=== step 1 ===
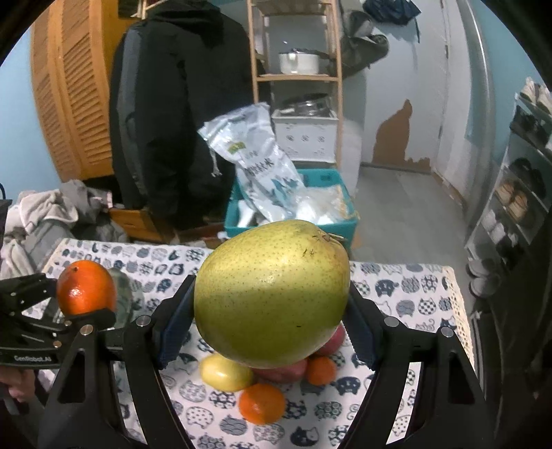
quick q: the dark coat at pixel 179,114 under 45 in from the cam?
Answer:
yes
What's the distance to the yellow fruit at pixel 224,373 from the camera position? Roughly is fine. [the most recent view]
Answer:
By my estimate, the yellow fruit at pixel 224,373 is 9 in from the camera.
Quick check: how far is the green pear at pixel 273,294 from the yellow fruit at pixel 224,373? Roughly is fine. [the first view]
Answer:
The green pear at pixel 273,294 and the yellow fruit at pixel 224,373 sit about 9 in from each other.
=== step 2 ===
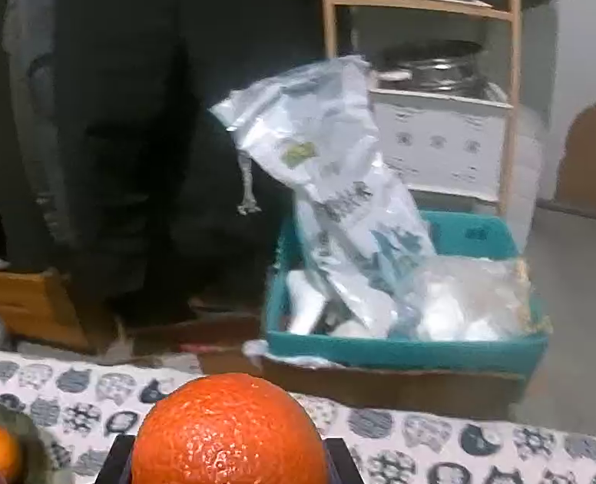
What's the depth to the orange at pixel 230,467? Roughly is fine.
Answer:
The camera depth at the orange at pixel 230,467 is 3 in.
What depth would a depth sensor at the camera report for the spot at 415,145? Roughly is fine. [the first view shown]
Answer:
The camera depth at the spot at 415,145 is 51 in.
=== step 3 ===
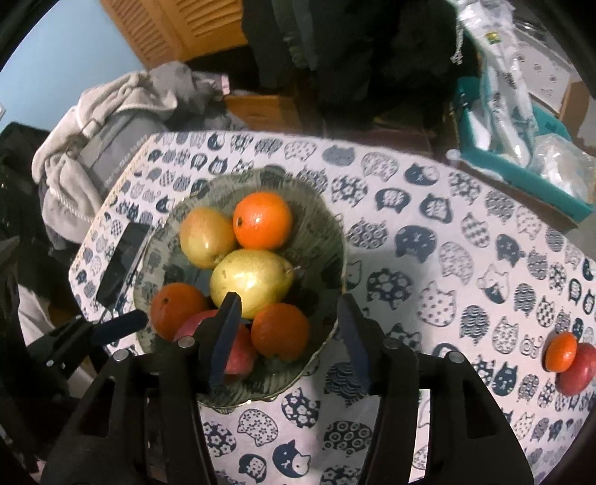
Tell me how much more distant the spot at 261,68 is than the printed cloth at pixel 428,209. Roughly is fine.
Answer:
Relative to the printed cloth at pixel 428,209, the spot at 261,68 is further back by 10 in.
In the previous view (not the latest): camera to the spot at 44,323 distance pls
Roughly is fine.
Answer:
The spot at 44,323 lies at roughly 37 in from the camera.
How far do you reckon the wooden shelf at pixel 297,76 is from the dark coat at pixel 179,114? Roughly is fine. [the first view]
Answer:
The vector from the wooden shelf at pixel 297,76 to the dark coat at pixel 179,114 has a length of 16 in.
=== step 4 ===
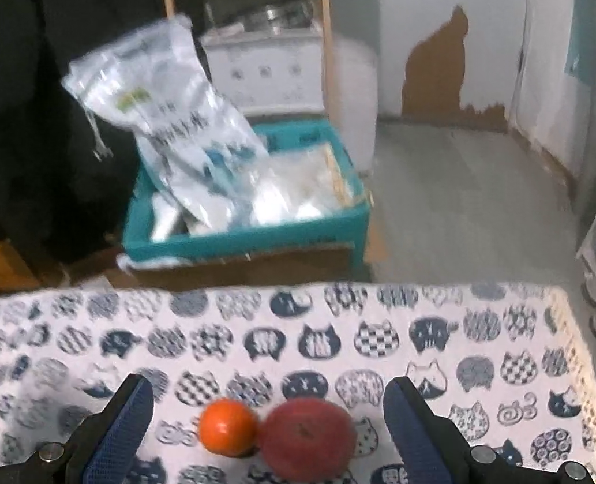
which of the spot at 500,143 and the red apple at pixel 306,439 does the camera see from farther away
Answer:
Between the spot at 500,143 and the red apple at pixel 306,439, the more distant from the lens is the spot at 500,143.
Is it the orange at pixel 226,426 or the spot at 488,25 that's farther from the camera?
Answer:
Seen from the camera, of the orange at pixel 226,426 and the spot at 488,25 the further one is the spot at 488,25.
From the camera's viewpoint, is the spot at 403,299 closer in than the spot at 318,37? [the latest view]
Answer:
yes
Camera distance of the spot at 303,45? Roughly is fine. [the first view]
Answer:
Relative to the camera, the spot at 303,45 sits at a depth of 27 in.
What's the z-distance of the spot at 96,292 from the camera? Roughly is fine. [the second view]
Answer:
The estimated depth of the spot at 96,292 from the camera is 26 in.
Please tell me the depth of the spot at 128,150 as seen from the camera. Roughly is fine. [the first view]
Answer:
From the lens, the spot at 128,150 is about 22 in away.
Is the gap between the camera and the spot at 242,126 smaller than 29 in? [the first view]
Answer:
yes
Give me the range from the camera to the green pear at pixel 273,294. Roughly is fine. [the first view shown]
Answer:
The green pear at pixel 273,294 lies at roughly 3 in from the camera.
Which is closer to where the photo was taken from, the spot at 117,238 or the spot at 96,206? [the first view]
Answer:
Measured from the camera, the closer of the spot at 117,238 and the spot at 96,206 is the spot at 96,206.
